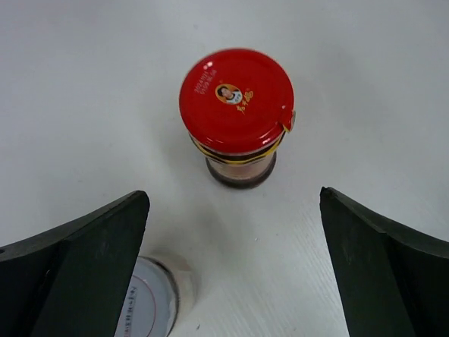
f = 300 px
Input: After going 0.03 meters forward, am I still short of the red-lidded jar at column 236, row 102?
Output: yes
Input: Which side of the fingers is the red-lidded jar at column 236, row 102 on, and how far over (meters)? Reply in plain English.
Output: It's 0.001 meters to the right.
